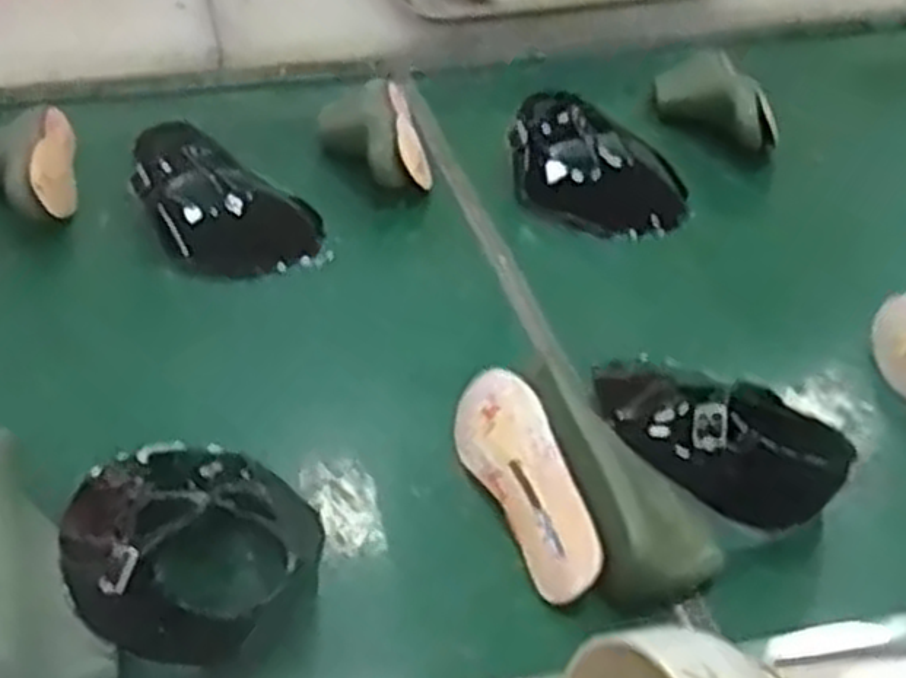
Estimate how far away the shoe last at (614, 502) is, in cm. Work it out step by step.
Edges: (471, 380), (687, 597)
Physical size ≈ 18.8 cm
Apparent size = sqrt((687 - 471)^2 + (597 - 380)^2) = 306 px
Focal length ≈ 1070 px
Depth = focal length * physical size / apparent size = 1070 * 18.8 / 306 = 65.7 cm
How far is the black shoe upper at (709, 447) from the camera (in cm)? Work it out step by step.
Edges: (599, 367), (827, 504)
Physical size ≈ 16.1 cm
Apparent size = sqrt((827 - 599)^2 + (504 - 367)^2) = 266 px
Depth = focal length * physical size / apparent size = 1070 * 16.1 / 266 = 64.8 cm
